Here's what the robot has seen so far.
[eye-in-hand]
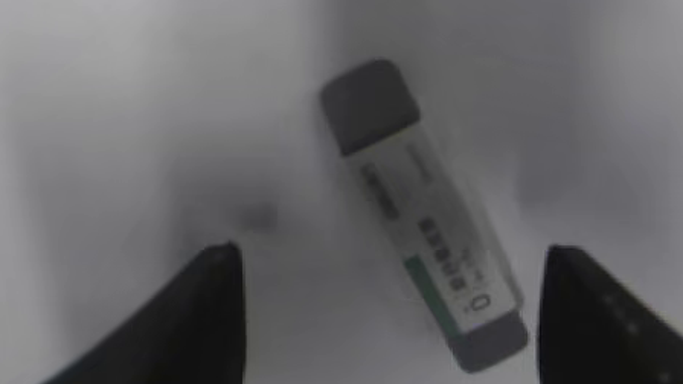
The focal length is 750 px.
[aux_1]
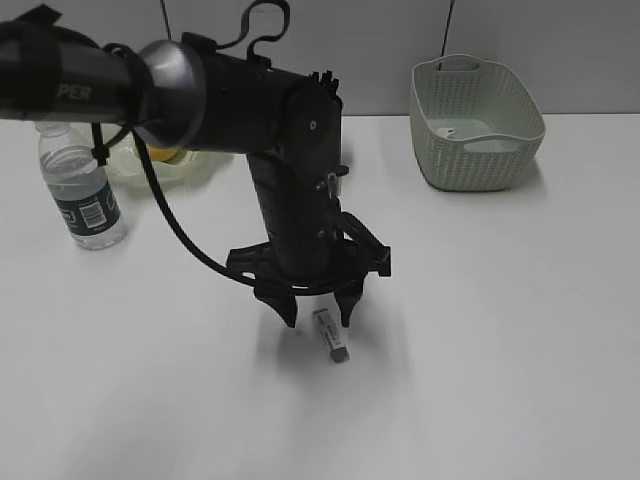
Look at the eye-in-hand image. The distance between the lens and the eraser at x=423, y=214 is 13.7 cm.
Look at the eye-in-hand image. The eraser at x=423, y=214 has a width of 1.6 cm.
